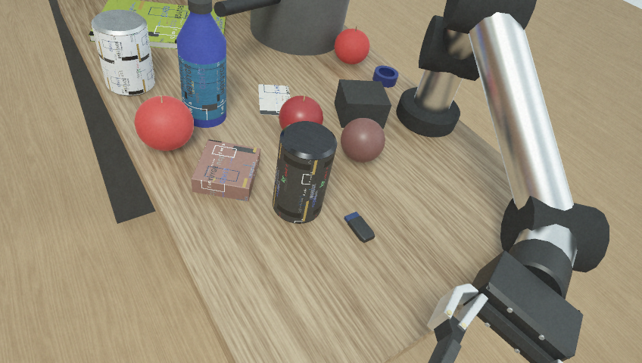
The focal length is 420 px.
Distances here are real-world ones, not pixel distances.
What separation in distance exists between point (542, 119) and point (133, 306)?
3.931 feet

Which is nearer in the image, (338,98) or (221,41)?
(221,41)

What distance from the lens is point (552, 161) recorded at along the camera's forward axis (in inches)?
19.33

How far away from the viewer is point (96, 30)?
589 millimetres

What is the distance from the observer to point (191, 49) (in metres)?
0.550

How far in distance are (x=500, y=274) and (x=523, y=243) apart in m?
0.079

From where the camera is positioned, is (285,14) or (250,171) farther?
(285,14)

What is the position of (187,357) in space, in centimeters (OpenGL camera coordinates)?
(-37.4, -49.2, -117.3)

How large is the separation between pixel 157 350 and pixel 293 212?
0.889 meters

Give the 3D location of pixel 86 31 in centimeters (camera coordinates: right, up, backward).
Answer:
(-43.2, 27.7, -77.4)

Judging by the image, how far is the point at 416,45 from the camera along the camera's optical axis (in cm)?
271.6

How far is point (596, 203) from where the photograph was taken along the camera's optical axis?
6.273 feet

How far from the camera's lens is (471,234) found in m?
0.578

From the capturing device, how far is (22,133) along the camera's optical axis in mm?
1652

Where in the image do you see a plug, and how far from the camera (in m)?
(359,227), 0.543 m

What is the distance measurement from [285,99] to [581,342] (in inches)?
52.75

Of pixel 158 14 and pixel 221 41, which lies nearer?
pixel 221 41

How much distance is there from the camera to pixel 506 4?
19.53 inches

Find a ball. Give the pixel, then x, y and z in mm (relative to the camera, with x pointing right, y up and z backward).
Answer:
[363, 140], at (60, 59, -597)

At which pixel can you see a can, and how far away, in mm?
(303,171), 470 mm
